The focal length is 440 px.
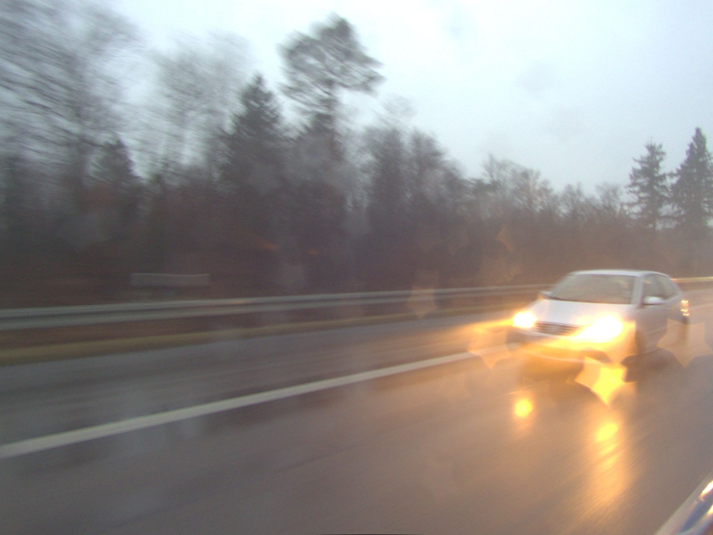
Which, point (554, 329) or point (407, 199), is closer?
point (554, 329)

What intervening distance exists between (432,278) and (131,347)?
79.2 ft

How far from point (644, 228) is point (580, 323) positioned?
224 feet

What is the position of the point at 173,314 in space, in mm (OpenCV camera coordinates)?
(-3530, 877, 8701)

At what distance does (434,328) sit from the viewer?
1051 centimetres

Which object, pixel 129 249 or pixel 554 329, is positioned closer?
pixel 554 329

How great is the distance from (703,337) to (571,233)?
163 ft

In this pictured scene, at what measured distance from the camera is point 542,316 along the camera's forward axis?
6.75 metres

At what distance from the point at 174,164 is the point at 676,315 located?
3665 centimetres

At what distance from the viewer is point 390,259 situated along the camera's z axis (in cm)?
3110

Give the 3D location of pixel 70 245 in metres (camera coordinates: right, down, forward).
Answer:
(-19.20, -1.41, 30.38)

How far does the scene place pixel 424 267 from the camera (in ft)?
100

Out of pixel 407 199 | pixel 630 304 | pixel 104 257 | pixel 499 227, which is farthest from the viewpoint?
pixel 499 227

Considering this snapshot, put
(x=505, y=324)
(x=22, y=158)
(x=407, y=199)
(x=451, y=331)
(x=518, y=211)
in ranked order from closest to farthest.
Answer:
1. (x=451, y=331)
2. (x=505, y=324)
3. (x=22, y=158)
4. (x=407, y=199)
5. (x=518, y=211)

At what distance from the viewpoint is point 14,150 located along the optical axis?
36821 mm

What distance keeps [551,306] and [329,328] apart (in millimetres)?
5233

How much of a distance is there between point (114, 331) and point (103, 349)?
4440 millimetres

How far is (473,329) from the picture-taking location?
10.1m

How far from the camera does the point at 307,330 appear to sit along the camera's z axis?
400 inches

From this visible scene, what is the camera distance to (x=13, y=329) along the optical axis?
7189 millimetres

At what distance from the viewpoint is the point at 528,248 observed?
46.2m

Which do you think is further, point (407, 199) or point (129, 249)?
point (407, 199)

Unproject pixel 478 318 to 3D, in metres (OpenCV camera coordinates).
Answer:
(3.43, 1.37, 12.32)
